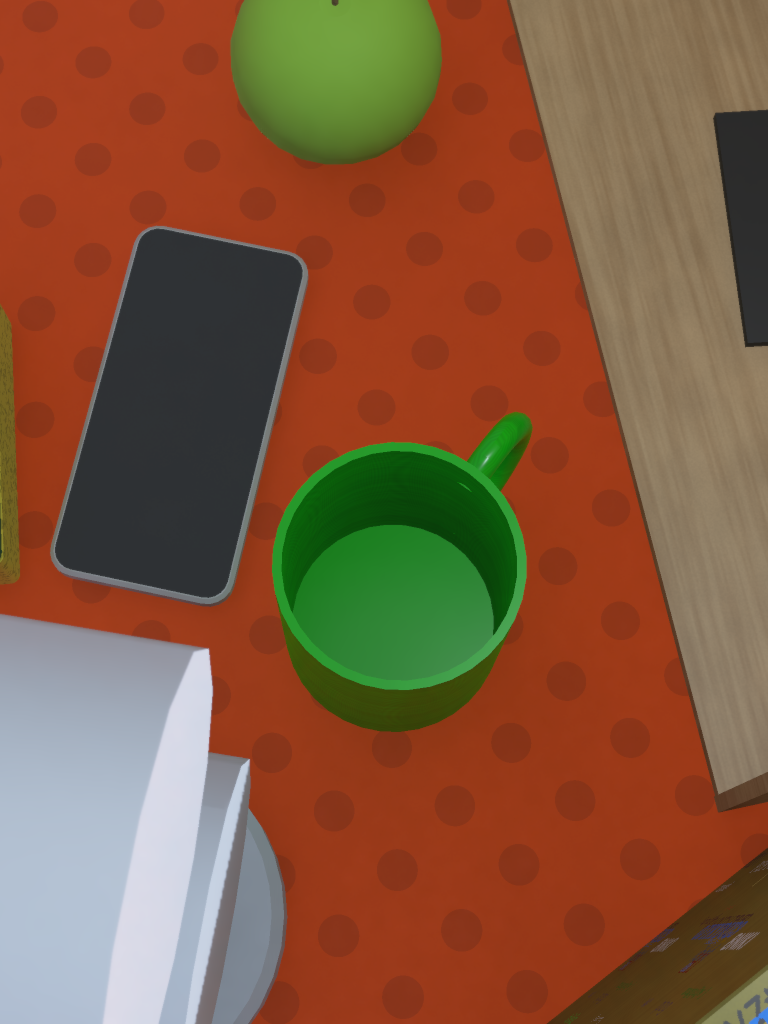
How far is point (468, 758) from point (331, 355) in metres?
0.17

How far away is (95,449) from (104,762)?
37.7 cm

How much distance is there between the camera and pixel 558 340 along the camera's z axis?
0.65 m

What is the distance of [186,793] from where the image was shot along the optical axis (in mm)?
304

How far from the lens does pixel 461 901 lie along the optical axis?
588mm

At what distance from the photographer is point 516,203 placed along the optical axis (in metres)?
0.66

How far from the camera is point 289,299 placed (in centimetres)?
63.9

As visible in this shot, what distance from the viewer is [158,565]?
0.61m

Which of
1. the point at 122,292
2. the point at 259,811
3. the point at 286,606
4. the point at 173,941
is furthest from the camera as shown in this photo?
the point at 122,292

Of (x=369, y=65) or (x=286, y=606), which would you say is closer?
(x=286, y=606)

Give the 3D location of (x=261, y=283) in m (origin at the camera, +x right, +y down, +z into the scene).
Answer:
(-0.048, -0.089, 0.640)

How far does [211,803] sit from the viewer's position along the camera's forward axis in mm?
392

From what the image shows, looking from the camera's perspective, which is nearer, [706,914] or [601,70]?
[706,914]

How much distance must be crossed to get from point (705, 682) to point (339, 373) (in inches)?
7.17

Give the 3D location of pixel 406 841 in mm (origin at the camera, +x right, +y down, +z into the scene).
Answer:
(8, 119, 593)

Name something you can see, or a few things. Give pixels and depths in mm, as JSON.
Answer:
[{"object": "phone", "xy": [181, 417], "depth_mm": 625}]

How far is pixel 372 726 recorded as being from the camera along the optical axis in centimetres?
59.5

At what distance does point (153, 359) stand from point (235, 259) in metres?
0.05
